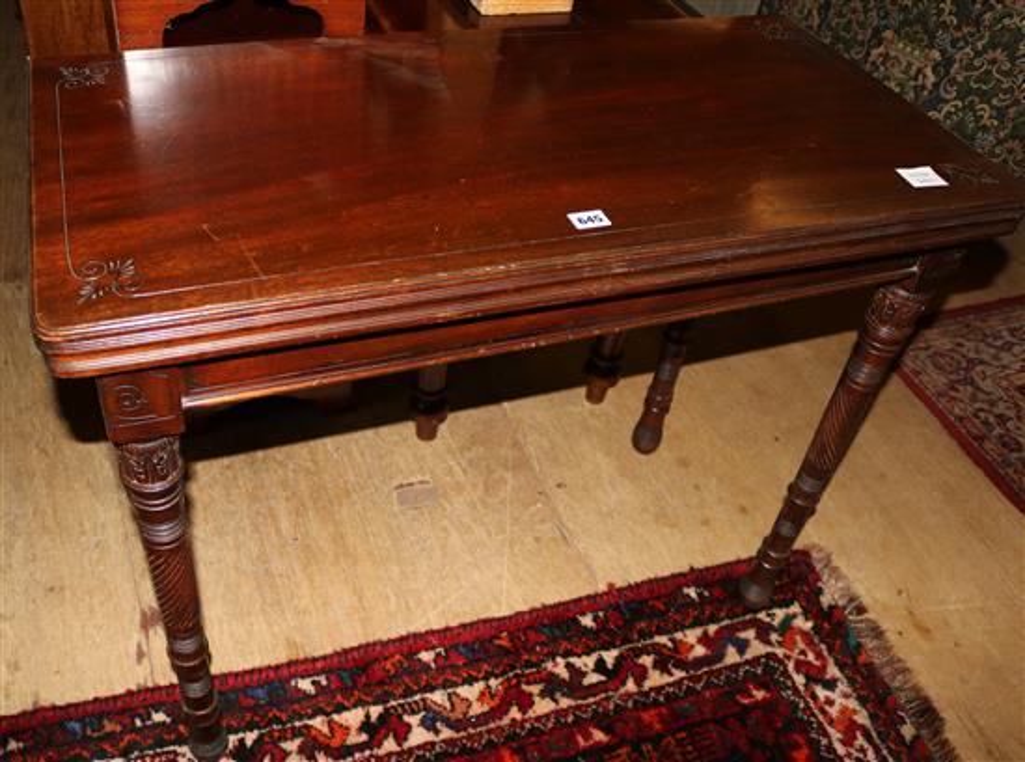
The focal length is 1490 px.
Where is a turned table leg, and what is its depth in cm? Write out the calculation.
Pixel: (166, 537)
Edges: (133, 377), (211, 757)
Size in the image = √((211 - 133)² + (757 - 377)²) = 388 px
Physical size ≈ 43.0 cm
Distance = focal length × physical size / size in the image = 1490 × 43.0 / 388 = 165.1 cm
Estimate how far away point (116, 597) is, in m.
2.259
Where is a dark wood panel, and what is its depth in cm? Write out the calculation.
Pixel: (509, 330)
Edges: (185, 386), (912, 263)
Size in the image = √((912 - 185)² + (386 - 263)²) = 737 px
Physical size ≈ 82.5 cm
Distance = focal length × physical size / size in the image = 1490 × 82.5 / 737 = 166.8 cm
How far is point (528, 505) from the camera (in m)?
2.530
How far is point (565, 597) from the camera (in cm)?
237.2
